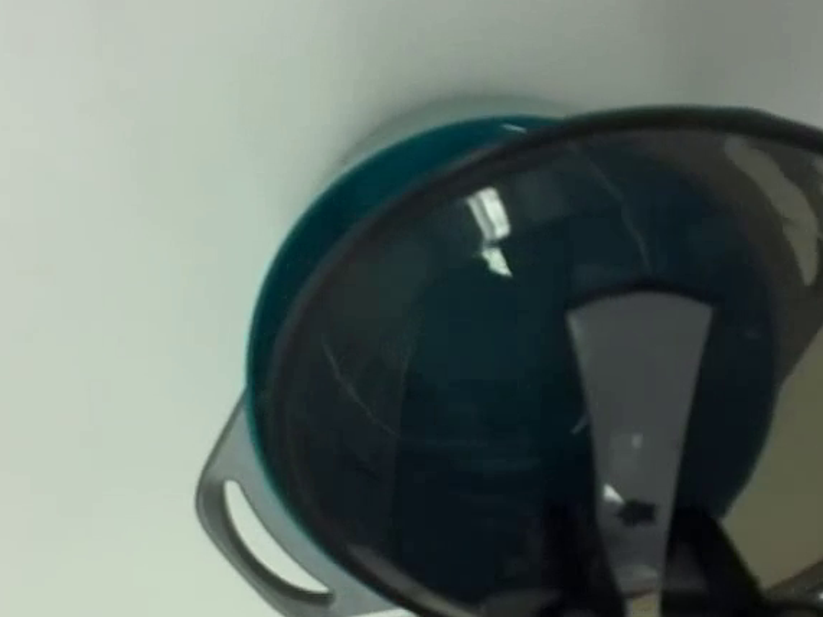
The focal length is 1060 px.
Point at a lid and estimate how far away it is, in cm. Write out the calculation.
Position in the image: (646, 323)
Edge pixels: (597, 114), (640, 585)
Size in the image = √((640 − 597)² + (585 − 114)²) = 473 px
Physical size ≈ 7.3 cm
Distance = focal length × physical size / size in the image = 1060 × 7.3 / 473 = 16.4 cm
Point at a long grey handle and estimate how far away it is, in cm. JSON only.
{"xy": [306, 611], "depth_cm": 24.6}
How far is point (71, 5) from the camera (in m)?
0.269
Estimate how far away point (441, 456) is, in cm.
18.0
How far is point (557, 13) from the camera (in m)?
0.270
